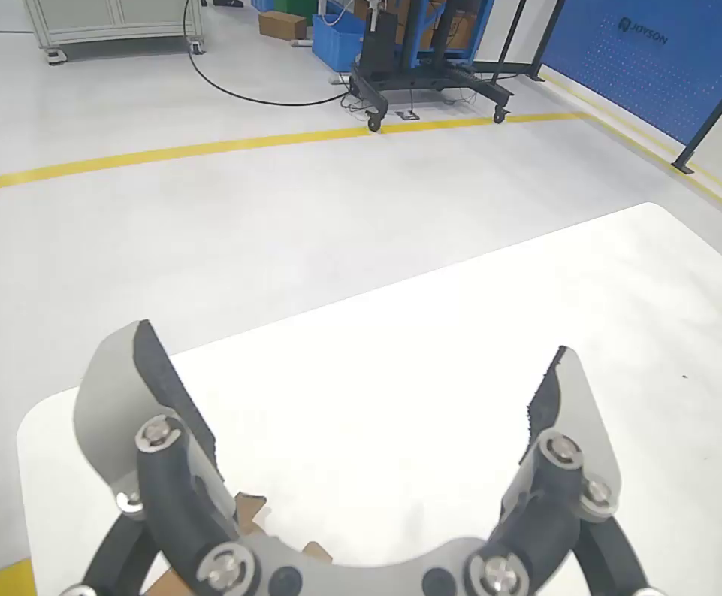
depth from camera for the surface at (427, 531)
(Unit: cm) 25
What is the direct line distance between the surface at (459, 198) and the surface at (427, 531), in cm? 165
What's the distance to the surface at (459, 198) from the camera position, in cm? 171
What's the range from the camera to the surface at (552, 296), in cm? 46
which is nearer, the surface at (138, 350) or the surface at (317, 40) surface at (138, 350)
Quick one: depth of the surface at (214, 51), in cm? 251
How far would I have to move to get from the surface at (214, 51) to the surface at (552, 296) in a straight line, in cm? 291
